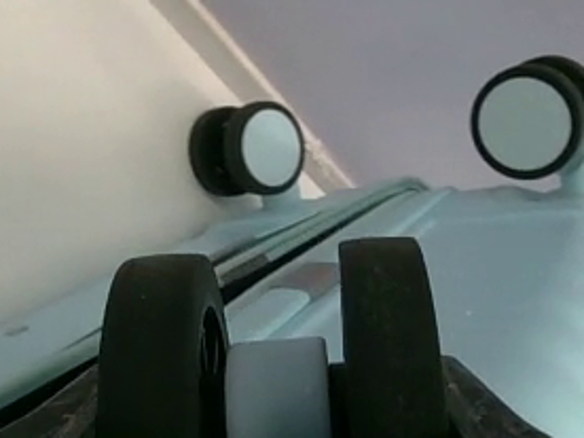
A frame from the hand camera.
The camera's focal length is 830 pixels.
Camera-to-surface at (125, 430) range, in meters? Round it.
approximately 0.10 m
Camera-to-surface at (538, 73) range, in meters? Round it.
approximately 0.42 m
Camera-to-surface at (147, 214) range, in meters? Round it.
approximately 0.46 m
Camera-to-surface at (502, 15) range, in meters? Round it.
approximately 0.47 m
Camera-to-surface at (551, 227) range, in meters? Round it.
approximately 0.39 m
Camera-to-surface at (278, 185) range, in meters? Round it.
approximately 0.49 m
